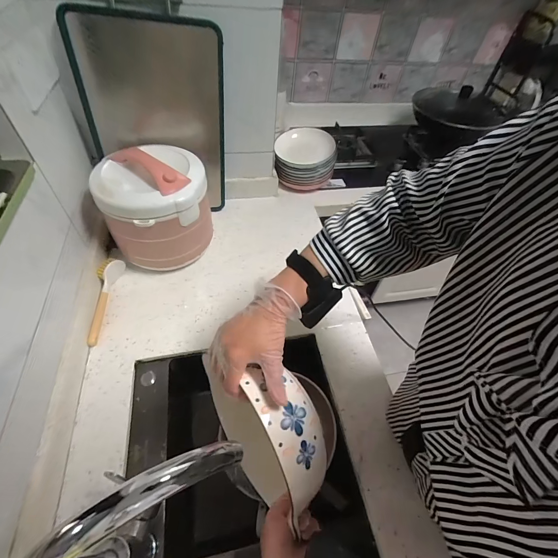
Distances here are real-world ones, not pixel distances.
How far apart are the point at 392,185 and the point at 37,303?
56.4 cm

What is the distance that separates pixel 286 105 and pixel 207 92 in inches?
18.54

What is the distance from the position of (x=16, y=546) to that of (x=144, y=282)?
1.550 ft

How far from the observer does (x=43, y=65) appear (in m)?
0.563

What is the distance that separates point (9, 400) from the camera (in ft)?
1.253

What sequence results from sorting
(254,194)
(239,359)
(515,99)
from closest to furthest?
(239,359) < (254,194) < (515,99)

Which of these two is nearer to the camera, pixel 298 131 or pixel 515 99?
pixel 298 131

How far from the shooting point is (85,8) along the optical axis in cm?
55.9

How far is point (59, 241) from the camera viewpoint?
56.1 cm

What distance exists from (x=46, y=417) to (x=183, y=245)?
0.382 metres

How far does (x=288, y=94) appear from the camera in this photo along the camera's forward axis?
1199mm

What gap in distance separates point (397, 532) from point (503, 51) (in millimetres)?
1682

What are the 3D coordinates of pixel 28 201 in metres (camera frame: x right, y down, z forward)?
(-0.399, -0.123, 0.481)

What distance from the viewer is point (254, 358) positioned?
36.7 cm

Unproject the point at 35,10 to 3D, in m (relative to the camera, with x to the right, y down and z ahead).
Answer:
(-0.437, -0.482, 0.541)

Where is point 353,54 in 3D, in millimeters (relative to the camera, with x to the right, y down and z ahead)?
(281, -852, 1146)

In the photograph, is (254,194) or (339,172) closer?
(254,194)

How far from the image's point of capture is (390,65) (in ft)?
3.936

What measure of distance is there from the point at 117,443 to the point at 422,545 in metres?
0.498

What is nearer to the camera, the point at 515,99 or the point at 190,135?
the point at 190,135

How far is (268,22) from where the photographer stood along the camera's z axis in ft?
2.106

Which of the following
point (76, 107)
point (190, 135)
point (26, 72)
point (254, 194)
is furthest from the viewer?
point (254, 194)

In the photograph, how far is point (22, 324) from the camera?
434 mm
